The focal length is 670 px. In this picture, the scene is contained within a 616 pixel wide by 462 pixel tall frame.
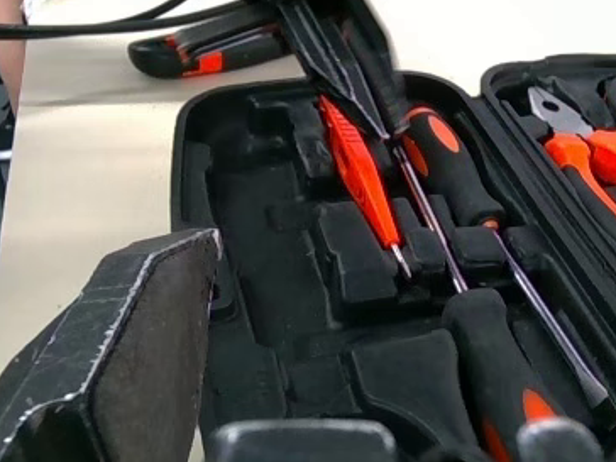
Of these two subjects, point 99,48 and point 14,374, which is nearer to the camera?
point 14,374

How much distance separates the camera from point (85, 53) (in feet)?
1.344

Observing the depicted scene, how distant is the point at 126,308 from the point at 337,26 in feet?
0.827

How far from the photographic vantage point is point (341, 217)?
0.263 m

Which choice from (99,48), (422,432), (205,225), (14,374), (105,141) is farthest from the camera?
(99,48)

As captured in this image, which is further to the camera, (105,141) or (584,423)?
(105,141)

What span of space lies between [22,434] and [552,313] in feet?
0.693

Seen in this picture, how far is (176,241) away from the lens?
89 mm

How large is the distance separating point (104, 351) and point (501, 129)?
27.2cm

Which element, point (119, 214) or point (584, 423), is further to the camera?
point (119, 214)

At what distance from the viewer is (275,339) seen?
233 mm

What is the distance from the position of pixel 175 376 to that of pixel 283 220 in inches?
7.84

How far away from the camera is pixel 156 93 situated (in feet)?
1.221

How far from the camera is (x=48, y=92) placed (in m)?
0.377

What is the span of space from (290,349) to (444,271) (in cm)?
6.3

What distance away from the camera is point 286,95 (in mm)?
316

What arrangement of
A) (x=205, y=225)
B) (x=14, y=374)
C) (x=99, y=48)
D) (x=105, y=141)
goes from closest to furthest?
(x=14, y=374) → (x=205, y=225) → (x=105, y=141) → (x=99, y=48)

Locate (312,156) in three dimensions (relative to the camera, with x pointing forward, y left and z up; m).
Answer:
(0.295, -0.002, 0.033)

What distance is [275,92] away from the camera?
317 mm

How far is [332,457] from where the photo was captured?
51 mm

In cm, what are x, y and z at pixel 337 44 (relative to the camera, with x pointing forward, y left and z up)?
(29.5, -1.3, 8.2)

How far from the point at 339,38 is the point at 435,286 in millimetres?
123

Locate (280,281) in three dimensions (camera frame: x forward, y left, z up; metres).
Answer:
(0.253, 0.010, -0.019)
